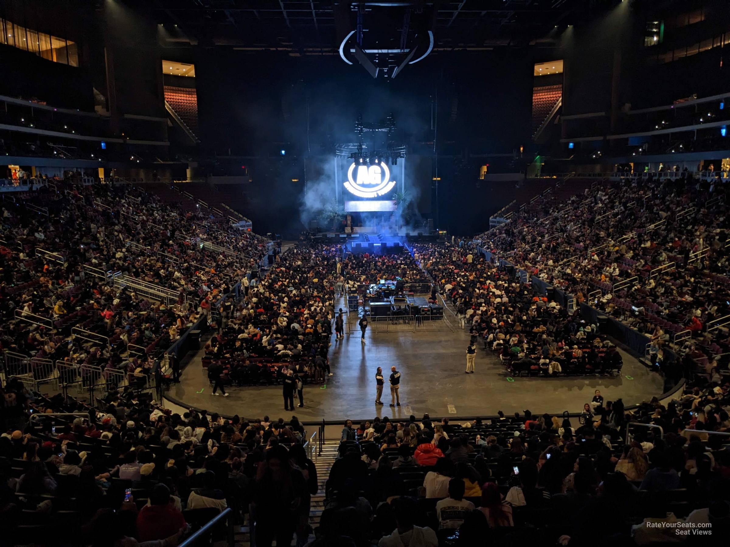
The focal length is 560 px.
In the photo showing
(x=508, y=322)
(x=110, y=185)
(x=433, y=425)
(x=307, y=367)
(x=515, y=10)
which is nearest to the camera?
(x=433, y=425)

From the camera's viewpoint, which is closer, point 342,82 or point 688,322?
point 688,322

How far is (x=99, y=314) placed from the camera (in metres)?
16.6

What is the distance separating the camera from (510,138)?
4616cm

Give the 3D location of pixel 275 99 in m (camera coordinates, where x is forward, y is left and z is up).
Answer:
(45.47, 7.27, 14.16)

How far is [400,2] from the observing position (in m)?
26.3

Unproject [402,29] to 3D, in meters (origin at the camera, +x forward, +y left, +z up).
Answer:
(29.00, -1.95, 12.70)

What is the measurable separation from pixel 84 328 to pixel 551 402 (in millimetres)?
12677

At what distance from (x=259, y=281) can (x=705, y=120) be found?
25580 mm

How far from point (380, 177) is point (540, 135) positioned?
45.3 feet

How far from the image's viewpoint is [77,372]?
44.0ft

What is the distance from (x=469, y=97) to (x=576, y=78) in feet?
26.9

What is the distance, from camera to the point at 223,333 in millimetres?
17562

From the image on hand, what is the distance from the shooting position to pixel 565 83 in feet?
142

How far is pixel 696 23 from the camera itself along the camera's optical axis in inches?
1335

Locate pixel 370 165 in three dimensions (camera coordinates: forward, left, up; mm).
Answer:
(43125, -435, 8380)

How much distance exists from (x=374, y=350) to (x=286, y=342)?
10.8 ft

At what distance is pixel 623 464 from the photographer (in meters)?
5.82

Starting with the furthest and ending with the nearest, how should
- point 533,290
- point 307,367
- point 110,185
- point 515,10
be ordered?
point 515,10 > point 110,185 > point 533,290 > point 307,367

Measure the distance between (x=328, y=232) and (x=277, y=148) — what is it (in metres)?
8.32

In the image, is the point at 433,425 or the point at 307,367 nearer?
the point at 433,425

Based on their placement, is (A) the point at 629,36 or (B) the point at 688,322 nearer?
(B) the point at 688,322

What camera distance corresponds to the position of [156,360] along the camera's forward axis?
14406 millimetres
